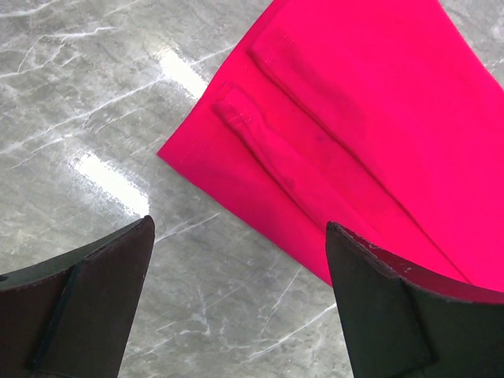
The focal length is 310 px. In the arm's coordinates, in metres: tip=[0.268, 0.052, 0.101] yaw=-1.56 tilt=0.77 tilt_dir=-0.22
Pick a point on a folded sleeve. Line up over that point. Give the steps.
Folded sleeve: pixel (268, 150)
Going straight down, the gripper lands at: (219, 198)
Error right in the picture ≈ 0.037 m
Error up in the picture ≈ 0.037 m
Picture right, in the arm's axes = (cos(yaw), sin(yaw)) = (cos(-1.56), sin(-1.56)) = (0.011, -1.000)
Picture up, in the arm's axes = (-sin(yaw), cos(yaw)) = (1.000, 0.011)
Move = error right × picture right + error up × picture up = 0.037 × (0.011, -1.000) + 0.037 × (1.000, 0.011) = (0.037, -0.037) m
Target = tip + move = (0.268, 0.052) + (0.037, -0.037) = (0.305, 0.015) m
Distance to move = √(0.037² + (-0.037)²) = 0.052 m
Already lined up (within 0.02 m)? 0.052 ≥ 0.02, so no
